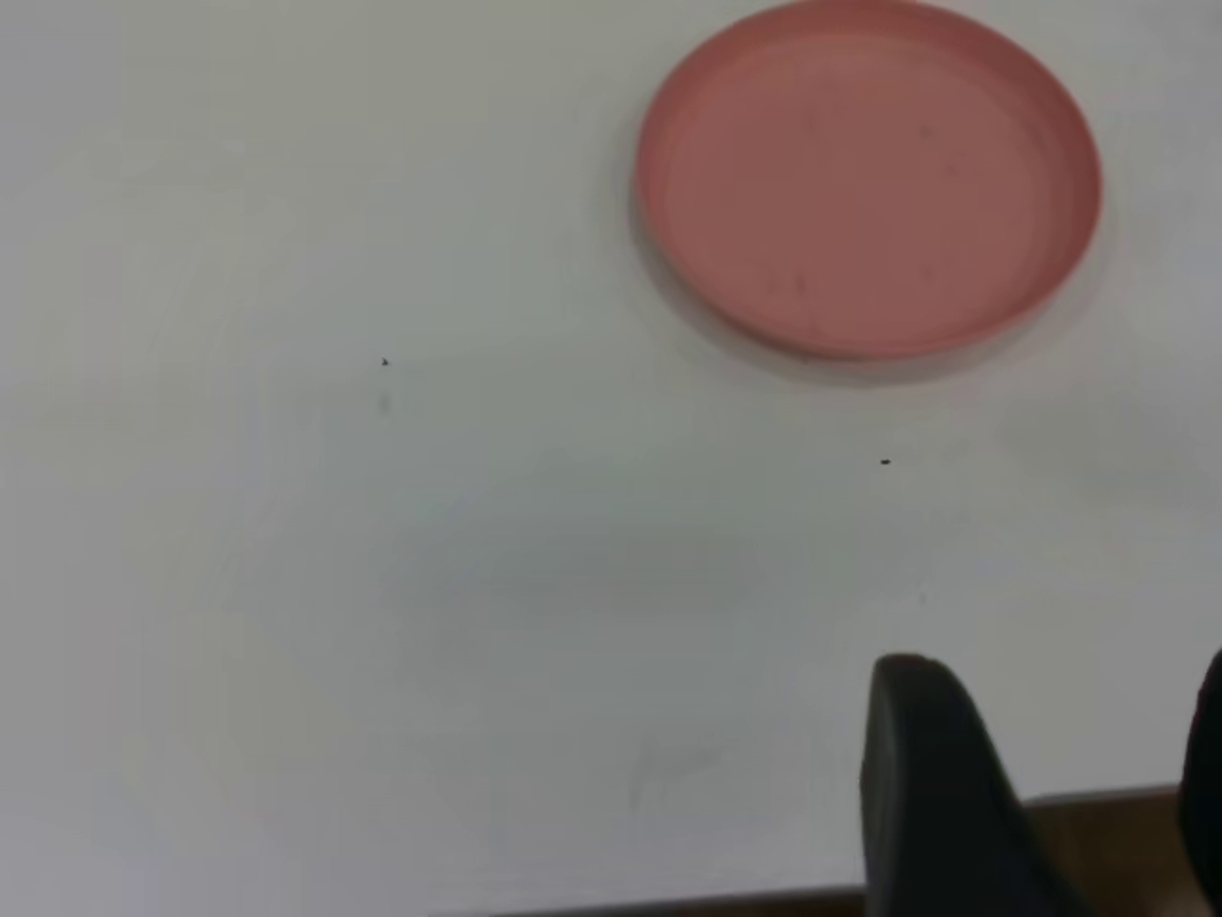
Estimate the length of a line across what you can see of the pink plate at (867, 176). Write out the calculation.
Physical span ~ 20.2 cm
Opposite edges: (636, 179), (1100, 179)
Apparent span = 1100 - 636 = 464 px
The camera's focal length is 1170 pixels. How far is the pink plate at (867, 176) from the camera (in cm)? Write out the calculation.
Depth = focal length * physical span / apparent span = 1170 * 20.2 / 464 = 50.9 cm
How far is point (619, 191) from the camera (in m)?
0.53
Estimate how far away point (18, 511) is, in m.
0.47
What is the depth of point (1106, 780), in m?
0.41
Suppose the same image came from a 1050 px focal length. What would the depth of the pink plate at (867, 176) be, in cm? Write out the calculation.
Depth = focal length * physical span / apparent span = 1050 * 20.2 / 464 = 45.7 cm
